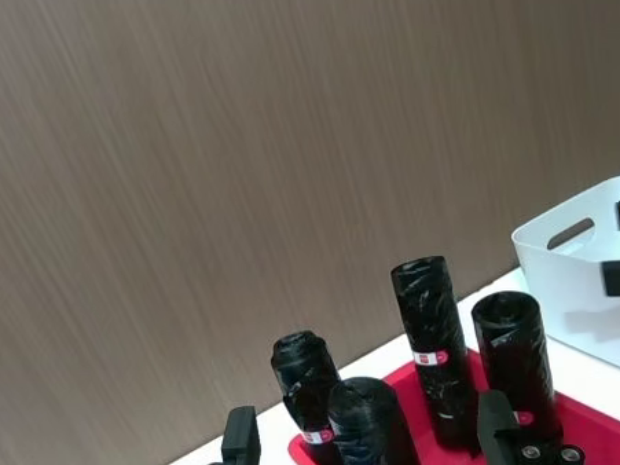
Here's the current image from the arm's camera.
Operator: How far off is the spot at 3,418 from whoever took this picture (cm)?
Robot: 50.4cm
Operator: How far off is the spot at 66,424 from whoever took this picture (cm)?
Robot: 52.6cm
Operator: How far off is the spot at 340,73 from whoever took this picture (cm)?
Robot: 57.4cm
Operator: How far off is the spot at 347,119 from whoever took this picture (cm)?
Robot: 58.6cm
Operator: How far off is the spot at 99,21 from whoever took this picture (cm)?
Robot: 48.1cm
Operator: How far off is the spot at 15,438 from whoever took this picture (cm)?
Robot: 51.1cm
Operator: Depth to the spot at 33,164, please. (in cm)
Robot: 48.2cm
